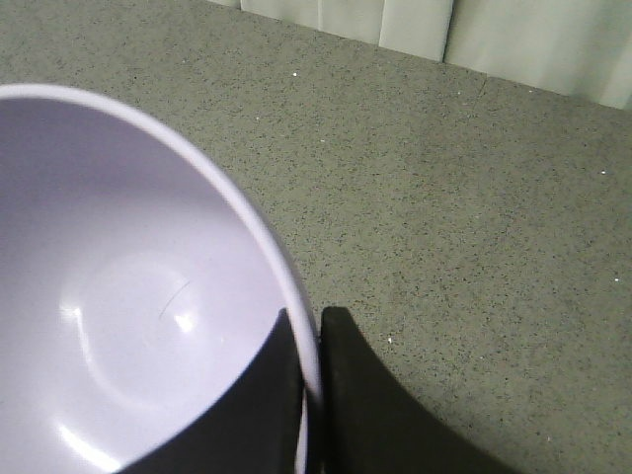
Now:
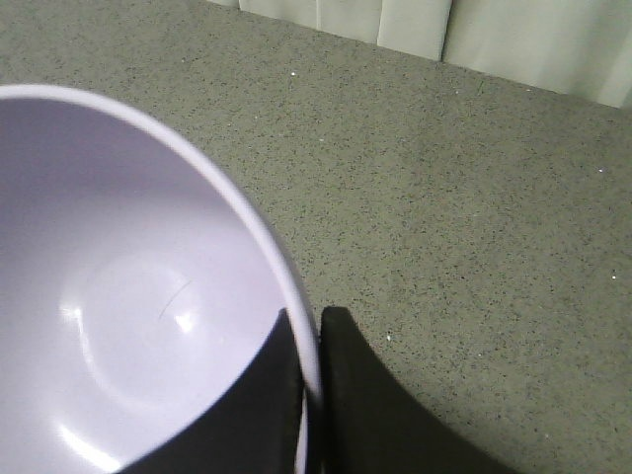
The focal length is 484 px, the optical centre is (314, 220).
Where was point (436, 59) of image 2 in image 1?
[438, 60]
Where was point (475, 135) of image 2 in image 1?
[477, 137]
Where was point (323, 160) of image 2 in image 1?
[324, 161]
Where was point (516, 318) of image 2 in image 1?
[519, 321]
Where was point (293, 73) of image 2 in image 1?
[295, 74]
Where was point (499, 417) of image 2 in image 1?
[501, 420]
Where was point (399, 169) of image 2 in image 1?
[401, 170]
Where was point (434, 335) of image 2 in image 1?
[436, 337]
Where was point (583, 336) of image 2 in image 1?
[585, 338]
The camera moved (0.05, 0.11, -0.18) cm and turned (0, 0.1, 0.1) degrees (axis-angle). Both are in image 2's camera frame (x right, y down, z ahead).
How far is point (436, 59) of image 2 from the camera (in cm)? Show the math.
Same point in image 1: (438, 60)
Lens distortion: small
With the camera's turn undone = (438, 60) rotated by (0, -0.1, -0.1) degrees = (437, 60)
Disparity in x = 437 − 436 = 1 px, too small to triangulate
Depth ≈ 67.3 cm
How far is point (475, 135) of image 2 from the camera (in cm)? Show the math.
Same point in image 1: (477, 137)
Lens distortion: small
With the camera's turn undone = (477, 137) rotated by (0, -0.1, -0.1) degrees = (476, 137)
Disparity in y = 137 − 135 = 2 px, too small to triangulate
Depth ≈ 59.5 cm
